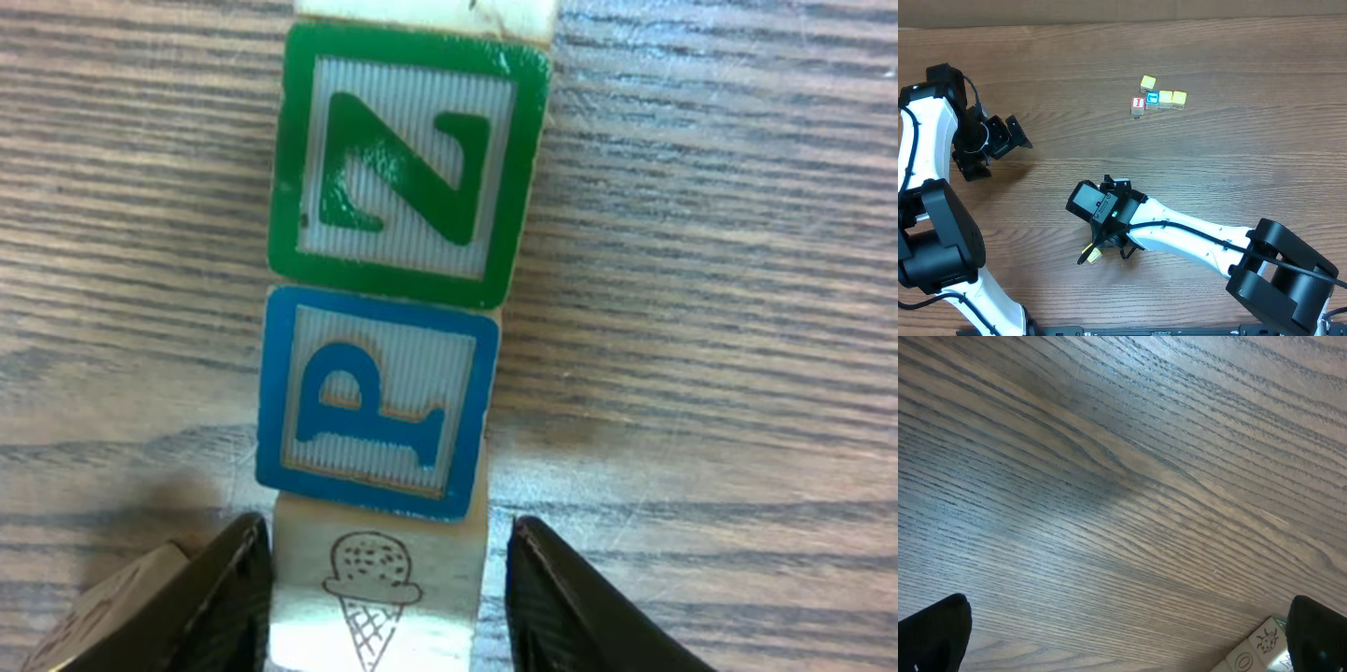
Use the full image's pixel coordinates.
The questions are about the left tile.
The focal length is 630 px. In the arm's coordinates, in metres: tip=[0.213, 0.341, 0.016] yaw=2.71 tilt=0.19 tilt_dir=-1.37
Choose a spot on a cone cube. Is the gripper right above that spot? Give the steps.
Cone cube: pixel (376, 579)
Going straight down, the gripper lands at: (383, 551)
Offset right in the image ≈ 0.000 m
Offset up in the image ≈ -0.001 m
Image right, in the arm's axes = (cos(yaw), sin(yaw)) = (cos(2.71), sin(2.71)) = (-0.908, 0.418)
Image up, in the arm's axes = (-sin(yaw), cos(yaw)) = (-0.418, -0.908)
Move = offset right × image right + offset up × image up = 0.000 × (-0.908, 0.418) + (-0.001) × (-0.418, -0.908) = (0.000, 0.001) m
Goal = tip + move = (0.213, 0.341) + (0.000, 0.001) = (0.213, 0.342) m
Length of the move = √(0.000² + 0.001²) = 0.001 m
Lined up (within 0.02 m)? 0.001 < 0.02, so yes
